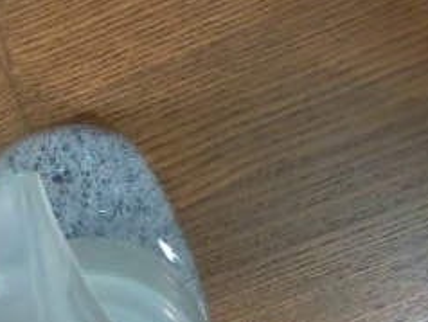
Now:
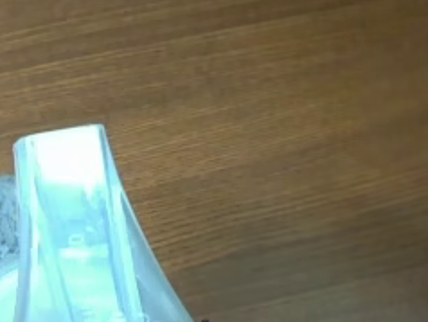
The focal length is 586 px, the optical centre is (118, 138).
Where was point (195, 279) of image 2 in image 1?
[187, 228]
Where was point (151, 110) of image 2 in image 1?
out of view
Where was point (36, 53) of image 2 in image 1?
out of view
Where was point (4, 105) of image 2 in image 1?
out of view
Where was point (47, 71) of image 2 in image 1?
out of view
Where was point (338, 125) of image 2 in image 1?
out of view
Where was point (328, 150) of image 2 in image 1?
out of view
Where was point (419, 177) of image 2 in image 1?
out of view
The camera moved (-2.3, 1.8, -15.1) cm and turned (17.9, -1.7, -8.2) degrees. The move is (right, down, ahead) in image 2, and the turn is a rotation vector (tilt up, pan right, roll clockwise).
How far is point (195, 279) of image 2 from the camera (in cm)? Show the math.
Same point in image 1: (187, 228)
Lens distortion: small
With the camera's turn undone = (187, 228) rotated by (-17.9, 1.7, 8.2) degrees = (184, 444)
Disparity in y = 444 - 279 = 165 px
Pixels from centre = 444 - 138 = 306 px
Depth = (focal length * move down - pixels from centre * move ahead) / disparity = (586 * 1.8 - 306 * (-15.1)) / 165 = (1054.8 - (-4620.6)) / 165 = 5675.4 / 165 = 34.4 cm
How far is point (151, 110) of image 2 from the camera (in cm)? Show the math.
Same point in image 1: out of view, so can't triangulate
Depth by eye: about 37.4 cm
